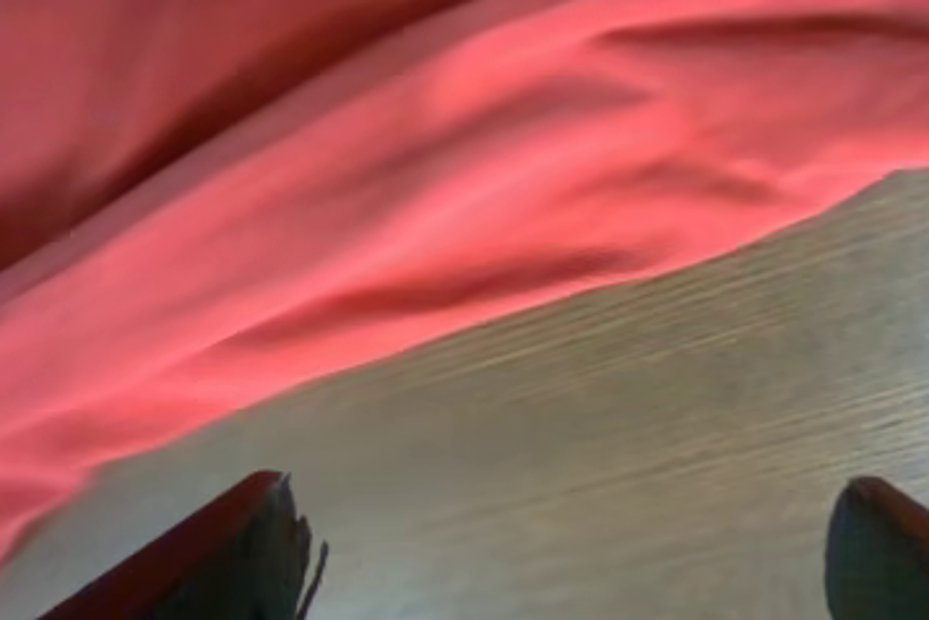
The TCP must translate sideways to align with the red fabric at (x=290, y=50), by 7.5 cm left.
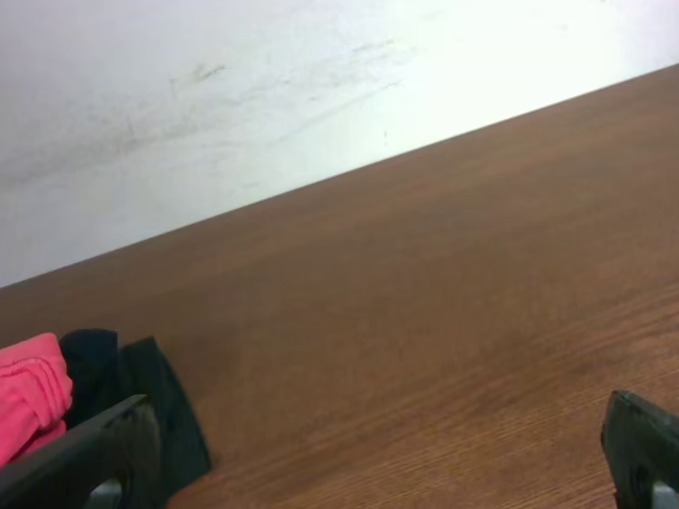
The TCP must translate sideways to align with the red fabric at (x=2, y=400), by 20.5 cm left.
